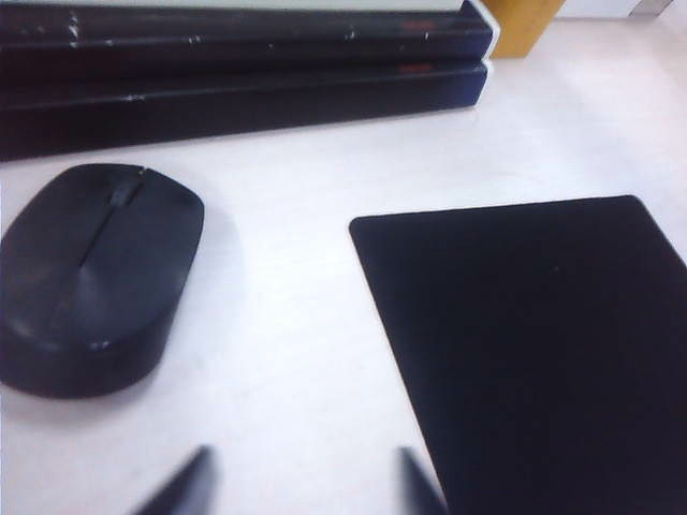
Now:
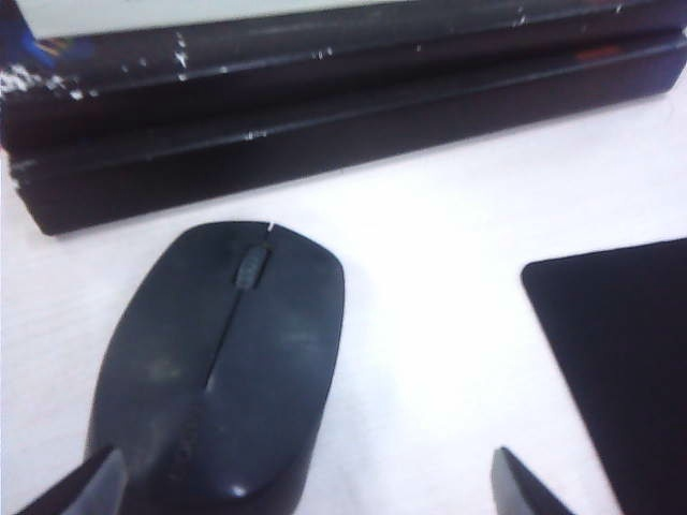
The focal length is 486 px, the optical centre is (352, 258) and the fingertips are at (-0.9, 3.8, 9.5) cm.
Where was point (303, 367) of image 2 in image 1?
[162, 265]
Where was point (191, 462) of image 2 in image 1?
[68, 316]
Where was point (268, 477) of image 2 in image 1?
[131, 331]
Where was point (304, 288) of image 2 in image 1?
[167, 211]
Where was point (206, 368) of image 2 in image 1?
[82, 255]
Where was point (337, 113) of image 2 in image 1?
[204, 88]
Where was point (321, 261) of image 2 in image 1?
[184, 196]
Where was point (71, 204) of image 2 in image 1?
out of view
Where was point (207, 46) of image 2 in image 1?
[96, 23]
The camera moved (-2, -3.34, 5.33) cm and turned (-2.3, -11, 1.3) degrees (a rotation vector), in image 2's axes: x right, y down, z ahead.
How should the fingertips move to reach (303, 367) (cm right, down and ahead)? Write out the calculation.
Same point in image 1: (162, 265)
Lens distortion: small
Corrected for the turn = (162, 265) rotated by (2.3, 11, -1.3) degrees = (263, 249)
Disparity in y = 249 - 367 = -118 px
Pixels from centre = 249 - 258 = -9 px
Depth = (focal length · move down - pixels from centre · move ahead) / disparity = (486 · (-3.34) - (-9) · 5.33) / (-118) = (-1623.24 - (-47.97)) / (-118) = -1575.27 / (-118) = 13.3 cm
Right of the camera = (x - centre x) · depth / focal length = (303 - 352) · 13.3 / 486 = -1.3 cm
Down from the camera = (y - centre y) · depth / focal length = (367 - 258) · 13.3 / 486 = 3.0 cm
From the fingertips = (right, down, depth) - fingertips = (-1.3, 3.0, 13.3) - (-0.9, 3.8, 9.5) = (-0.4, -0.8, 3.8) cm
Between the fingers? no
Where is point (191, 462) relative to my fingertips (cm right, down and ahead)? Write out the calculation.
Same point in image 1: (68, 316)
Lens distortion: small
Corrected for the turn = (68, 316) rotated by (2.3, 11, -1.3) degrees = (184, 297)
Disparity in y = 297 - 462 = -165 px
Pixels from centre = 297 - 258 = 39 px
Depth = (focal length · move down - pixels from centre · move ahead) / disparity = (486 · (-3.34) - 39 · 5.33) / (-165) = (-1623.24 - 207.87) / (-165) = -1831.11 / (-165) = 11.1 cm
Right of the camera = (x - centre x) · depth / focal length = (191 - 352) · 11.1 / 486 = -3.7 cm
Down from the camera = (y - centre y) · depth / focal length = (462 - 258) · 11.1 / 486 = 4.7 cm
From the fingertips = (right, down, depth) - fingertips = (-3.7, 4.7, 11.1) - (-0.9, 3.8, 9.5) = (-2.8, 0.9, 1.6) cm
Between the fingers? maybe
